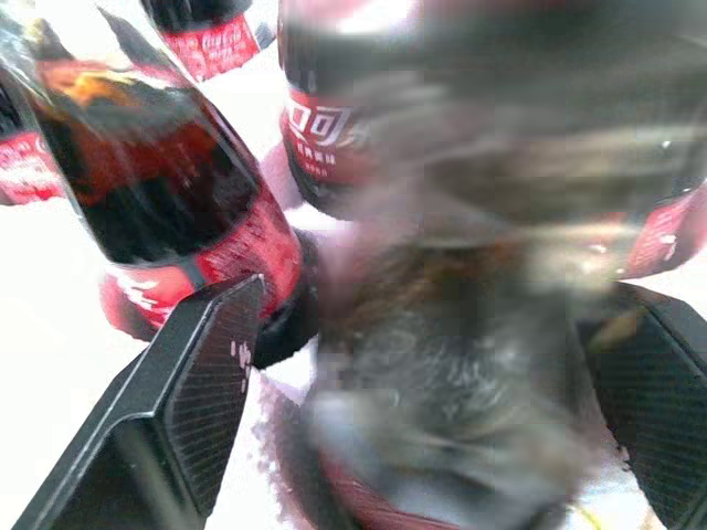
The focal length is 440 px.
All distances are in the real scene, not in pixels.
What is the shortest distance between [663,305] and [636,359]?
0.035ft

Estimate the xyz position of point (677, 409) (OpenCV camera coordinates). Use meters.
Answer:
(0.051, 0.022, 0.066)

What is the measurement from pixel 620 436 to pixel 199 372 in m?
0.076

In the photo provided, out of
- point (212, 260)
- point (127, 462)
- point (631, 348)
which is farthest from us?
point (212, 260)

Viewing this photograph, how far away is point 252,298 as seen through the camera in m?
0.092

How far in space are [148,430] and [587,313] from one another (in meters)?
0.080

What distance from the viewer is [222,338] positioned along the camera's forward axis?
0.074 metres

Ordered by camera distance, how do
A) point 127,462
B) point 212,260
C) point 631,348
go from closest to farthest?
point 127,462 < point 631,348 < point 212,260

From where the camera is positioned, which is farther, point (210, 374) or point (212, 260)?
point (212, 260)

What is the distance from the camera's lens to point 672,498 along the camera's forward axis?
0.067 metres

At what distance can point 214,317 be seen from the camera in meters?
0.073

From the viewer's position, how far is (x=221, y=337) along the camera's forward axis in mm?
74

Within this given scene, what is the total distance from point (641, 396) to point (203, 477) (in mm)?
74

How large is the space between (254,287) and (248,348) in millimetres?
13

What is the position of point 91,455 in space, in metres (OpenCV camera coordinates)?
(-0.031, 0.023, 0.052)

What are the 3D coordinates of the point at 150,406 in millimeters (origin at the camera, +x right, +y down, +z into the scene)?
(-26, 19, 56)

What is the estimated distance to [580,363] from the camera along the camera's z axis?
0.083m

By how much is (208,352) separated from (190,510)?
2.4 cm

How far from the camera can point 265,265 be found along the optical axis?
4.92 inches

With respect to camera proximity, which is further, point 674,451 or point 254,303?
point 254,303

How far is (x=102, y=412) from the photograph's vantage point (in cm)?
5.7

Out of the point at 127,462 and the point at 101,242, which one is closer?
the point at 127,462

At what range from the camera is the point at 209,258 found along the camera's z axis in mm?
114
